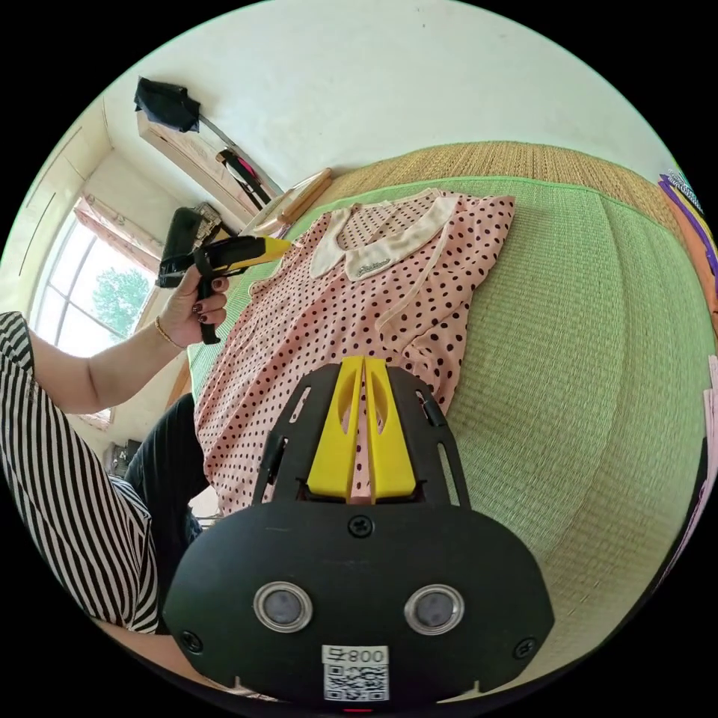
<question>If you measured from the camera, would the point at x=307, y=346 or the point at x=449, y=265 be closer? Reply in plain English.</question>
<answer>The point at x=449, y=265 is closest.</answer>
<question>Depth of the point at x=185, y=457 from the viewer? Reply in plain English.</question>
<answer>It's about 15 inches away.</answer>
<question>Between the point at x=467, y=280 and the point at x=271, y=222, which is at greater depth? Reply in plain English.</question>
<answer>The point at x=271, y=222, by depth.</answer>
<question>What's the distance to the point at x=438, y=309 from the camera position? Reply in plain English.</question>
<answer>7 inches or so.</answer>
<question>The point at x=473, y=412 is how far from the camera? Reply in plain English.</question>
<answer>6 inches.</answer>
<question>Estimate the distance that separates the point at x=449, y=265 and the point at x=438, y=309. Reply in plain English.</question>
<answer>It's about 3 inches.</answer>
